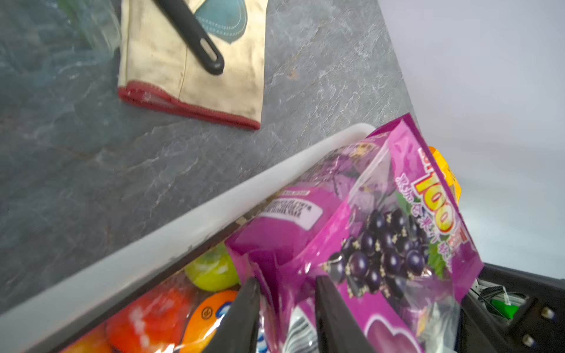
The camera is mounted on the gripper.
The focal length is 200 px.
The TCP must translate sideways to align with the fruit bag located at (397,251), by 65 mm to the right.
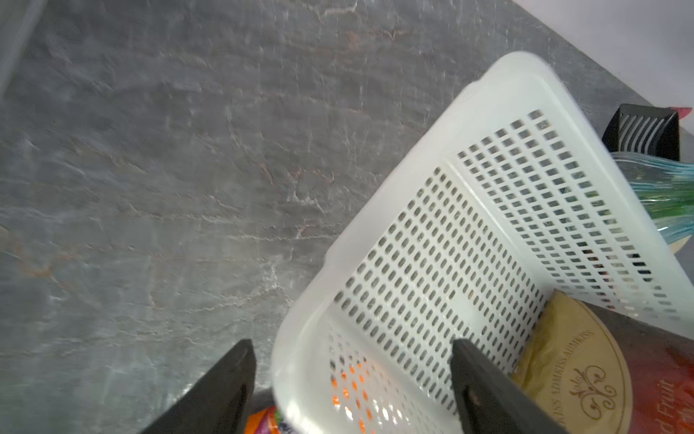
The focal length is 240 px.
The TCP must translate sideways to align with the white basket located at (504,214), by 155 mm to the right.
